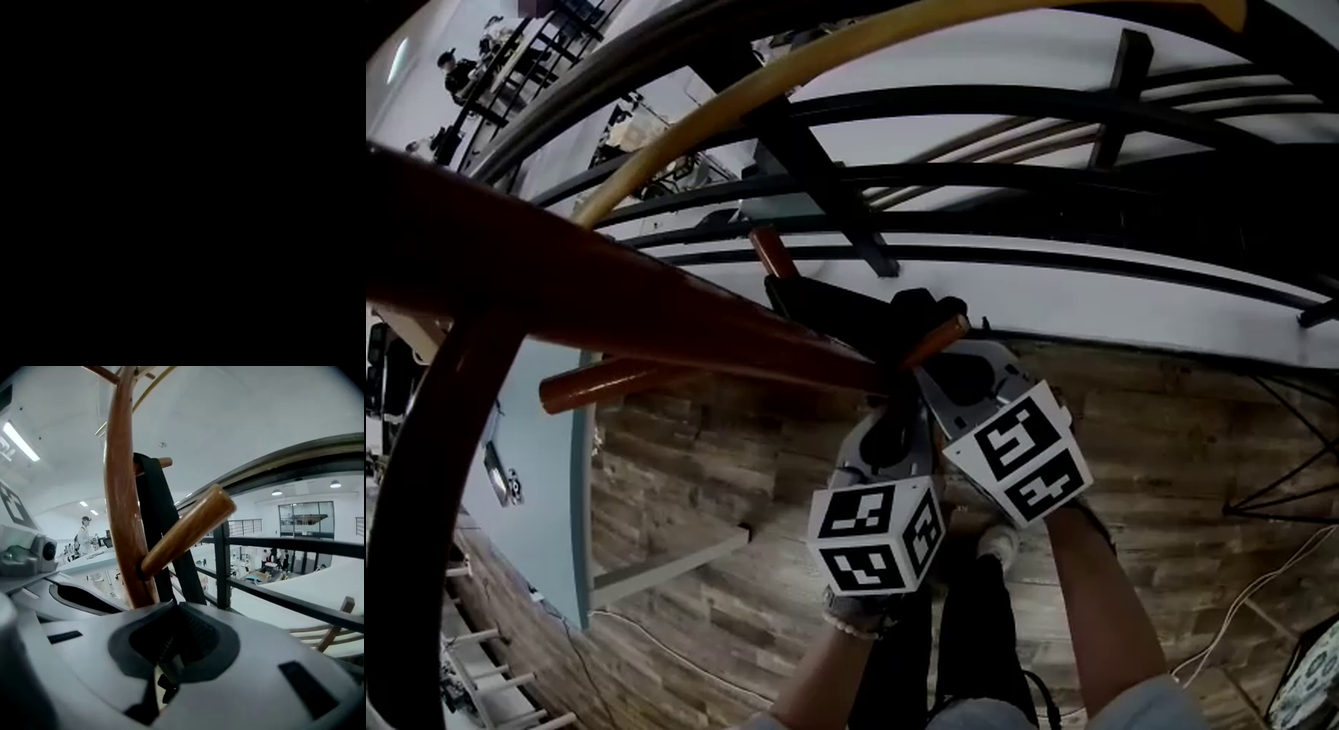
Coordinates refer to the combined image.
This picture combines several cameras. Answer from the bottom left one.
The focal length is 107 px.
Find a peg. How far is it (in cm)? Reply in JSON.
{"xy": [184, 530], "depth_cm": 5.8}
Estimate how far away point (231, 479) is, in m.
0.290
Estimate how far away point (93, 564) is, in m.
0.544
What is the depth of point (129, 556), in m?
0.091
